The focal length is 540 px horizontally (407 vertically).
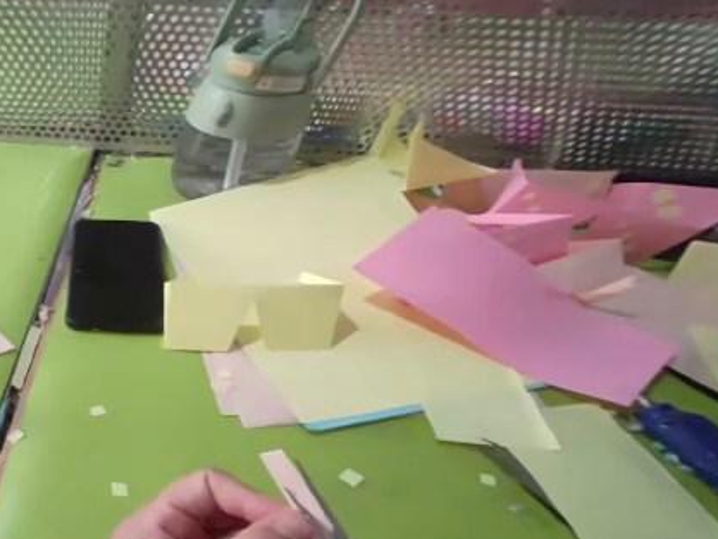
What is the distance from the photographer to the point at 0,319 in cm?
34.2

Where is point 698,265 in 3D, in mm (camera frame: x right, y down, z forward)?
(236, 8, 620)

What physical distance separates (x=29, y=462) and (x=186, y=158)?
39.7 cm

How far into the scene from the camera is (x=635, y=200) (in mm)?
666

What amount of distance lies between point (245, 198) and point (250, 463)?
320 millimetres

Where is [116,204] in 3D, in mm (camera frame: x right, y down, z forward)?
(-211, -94, 517)

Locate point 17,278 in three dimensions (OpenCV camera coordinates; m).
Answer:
(-0.246, -0.004, 0.383)

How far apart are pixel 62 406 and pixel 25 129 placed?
459 millimetres

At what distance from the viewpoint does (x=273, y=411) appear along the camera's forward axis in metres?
0.360

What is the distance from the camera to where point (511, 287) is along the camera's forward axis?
19.68 inches

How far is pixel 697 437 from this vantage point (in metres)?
0.459

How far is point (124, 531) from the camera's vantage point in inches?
6.96

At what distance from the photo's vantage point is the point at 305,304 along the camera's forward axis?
0.415 metres

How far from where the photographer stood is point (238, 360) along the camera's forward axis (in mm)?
391

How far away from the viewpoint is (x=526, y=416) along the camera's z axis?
0.431m
